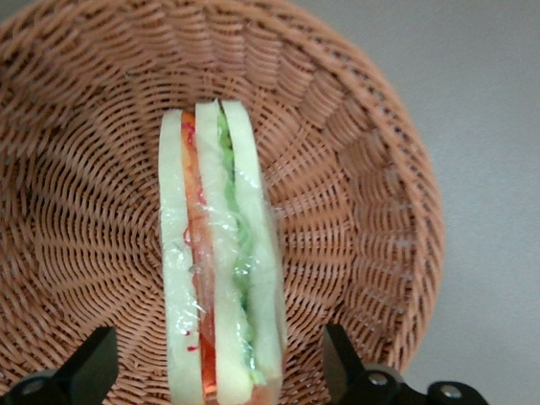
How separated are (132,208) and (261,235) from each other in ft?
0.365

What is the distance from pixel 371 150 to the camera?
202 mm

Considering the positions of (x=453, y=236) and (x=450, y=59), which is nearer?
(x=450, y=59)

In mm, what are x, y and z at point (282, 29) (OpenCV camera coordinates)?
(6, -83, 179)

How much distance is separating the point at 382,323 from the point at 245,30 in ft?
0.591

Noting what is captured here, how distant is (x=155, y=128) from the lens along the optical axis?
0.232 meters

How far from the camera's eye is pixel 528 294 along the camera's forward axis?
10.31 inches

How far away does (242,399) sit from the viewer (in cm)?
15.3

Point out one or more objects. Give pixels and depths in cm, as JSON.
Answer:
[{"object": "sandwich", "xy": [219, 266], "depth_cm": 15.7}]

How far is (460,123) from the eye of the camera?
24.1 cm

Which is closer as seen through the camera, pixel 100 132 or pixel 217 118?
pixel 217 118

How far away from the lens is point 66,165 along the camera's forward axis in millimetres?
236

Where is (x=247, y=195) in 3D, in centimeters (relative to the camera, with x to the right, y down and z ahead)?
(-1.1, -0.3, 17.9)

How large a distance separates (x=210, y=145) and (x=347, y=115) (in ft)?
0.246

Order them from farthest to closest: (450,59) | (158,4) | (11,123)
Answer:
1. (450,59)
2. (11,123)
3. (158,4)

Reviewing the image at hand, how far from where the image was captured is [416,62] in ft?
0.769

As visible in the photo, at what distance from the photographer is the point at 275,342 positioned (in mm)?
156

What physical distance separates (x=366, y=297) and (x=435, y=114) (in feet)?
0.412
